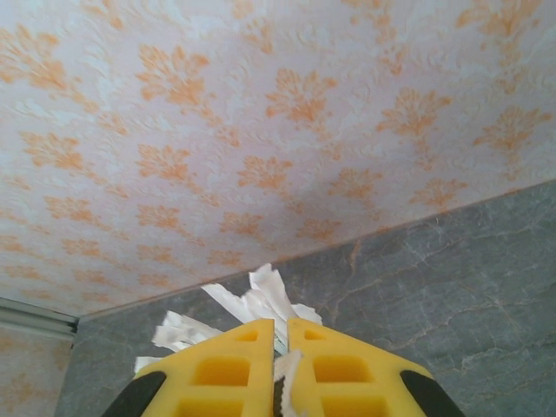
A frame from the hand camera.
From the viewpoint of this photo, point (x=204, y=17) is 212 millimetres away.
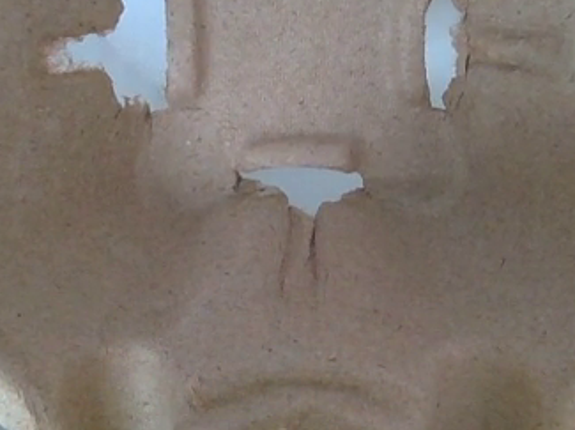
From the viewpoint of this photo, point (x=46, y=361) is 90 millimetres away.
